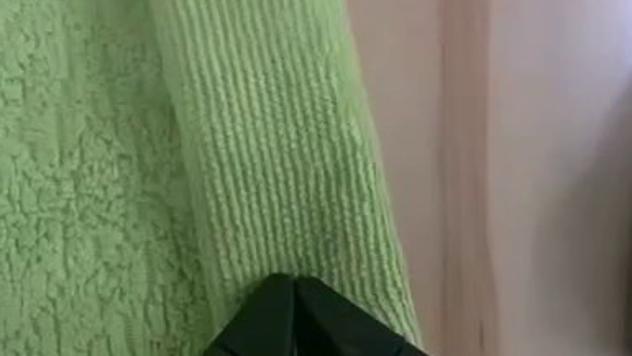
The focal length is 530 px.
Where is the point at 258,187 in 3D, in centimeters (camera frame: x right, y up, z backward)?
(-1.1, -0.2, -10.2)

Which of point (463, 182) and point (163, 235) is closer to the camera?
point (163, 235)

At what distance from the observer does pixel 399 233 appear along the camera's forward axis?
13.0cm

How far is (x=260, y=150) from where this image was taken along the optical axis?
102 millimetres

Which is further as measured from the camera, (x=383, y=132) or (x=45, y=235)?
(x=383, y=132)

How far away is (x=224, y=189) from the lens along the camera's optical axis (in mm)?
101

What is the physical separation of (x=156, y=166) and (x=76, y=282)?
1.16 inches

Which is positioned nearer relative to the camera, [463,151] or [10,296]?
[10,296]

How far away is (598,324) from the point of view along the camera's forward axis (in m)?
0.136

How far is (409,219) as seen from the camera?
0.430 feet

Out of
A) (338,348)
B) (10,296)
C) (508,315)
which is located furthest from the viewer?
(508,315)

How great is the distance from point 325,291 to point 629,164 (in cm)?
9.7

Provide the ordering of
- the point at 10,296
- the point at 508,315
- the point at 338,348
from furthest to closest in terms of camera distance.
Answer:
1. the point at 508,315
2. the point at 10,296
3. the point at 338,348

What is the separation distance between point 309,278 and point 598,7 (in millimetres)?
115

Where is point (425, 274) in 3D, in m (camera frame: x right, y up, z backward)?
(0.026, -0.023, -0.129)

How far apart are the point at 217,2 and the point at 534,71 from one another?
0.289 feet

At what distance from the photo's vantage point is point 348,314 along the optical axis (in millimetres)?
86

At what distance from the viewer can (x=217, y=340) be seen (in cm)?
7.3

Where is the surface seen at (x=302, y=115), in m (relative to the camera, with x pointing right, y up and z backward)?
(-0.003, 0.012, -0.103)

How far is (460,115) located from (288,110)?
0.183 feet

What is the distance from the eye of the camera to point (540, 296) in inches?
5.30

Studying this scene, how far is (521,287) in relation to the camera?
0.440 feet

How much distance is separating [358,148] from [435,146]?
0.038m
